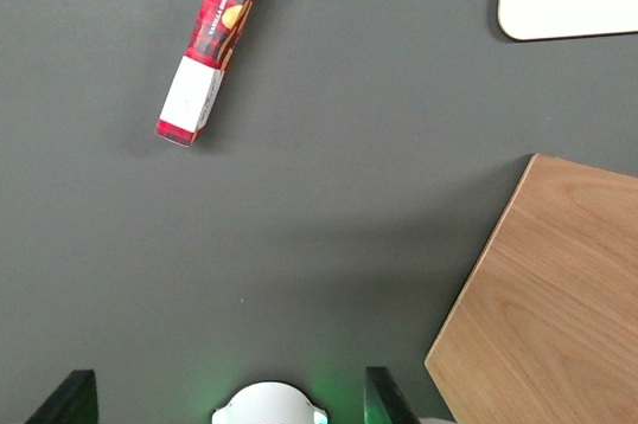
does the slim plaid box seen at <211, 59> fall within 98 cm of gripper tips Yes.
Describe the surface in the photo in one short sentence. It is a plain, smooth grey surface.
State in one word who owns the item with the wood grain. Unknown
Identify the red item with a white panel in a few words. A slim plaid box.
